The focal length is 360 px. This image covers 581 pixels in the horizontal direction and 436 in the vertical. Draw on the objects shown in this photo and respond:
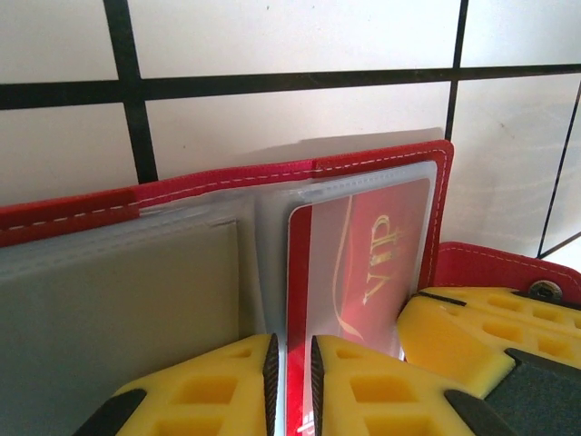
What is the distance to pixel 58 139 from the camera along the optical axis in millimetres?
63

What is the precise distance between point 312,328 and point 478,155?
94 mm

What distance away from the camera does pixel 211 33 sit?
7.1 cm

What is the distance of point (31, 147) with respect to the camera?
0.061 metres

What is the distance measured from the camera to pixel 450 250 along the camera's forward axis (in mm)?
140

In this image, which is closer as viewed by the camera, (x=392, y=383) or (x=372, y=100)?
(x=392, y=383)

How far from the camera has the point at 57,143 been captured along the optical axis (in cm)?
6.3

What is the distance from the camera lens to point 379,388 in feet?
0.231

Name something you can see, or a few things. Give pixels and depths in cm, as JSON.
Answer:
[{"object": "red card", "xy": [363, 254], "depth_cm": 10.3}, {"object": "grey card", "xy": [118, 308], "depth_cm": 7.0}]

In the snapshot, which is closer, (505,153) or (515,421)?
(515,421)

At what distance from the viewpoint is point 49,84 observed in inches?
2.35

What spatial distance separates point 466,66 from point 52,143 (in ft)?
0.395

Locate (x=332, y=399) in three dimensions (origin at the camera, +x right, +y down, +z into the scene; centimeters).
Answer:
(0.7, 3.1, 6.1)

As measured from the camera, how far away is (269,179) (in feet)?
0.276

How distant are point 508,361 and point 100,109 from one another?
11.0 centimetres

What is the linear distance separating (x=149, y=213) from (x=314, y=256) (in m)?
0.041

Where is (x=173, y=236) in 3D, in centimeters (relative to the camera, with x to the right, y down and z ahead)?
(-2.3, 0.3, 7.1)

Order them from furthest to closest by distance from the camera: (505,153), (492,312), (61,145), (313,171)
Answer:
1. (505,153)
2. (492,312)
3. (313,171)
4. (61,145)
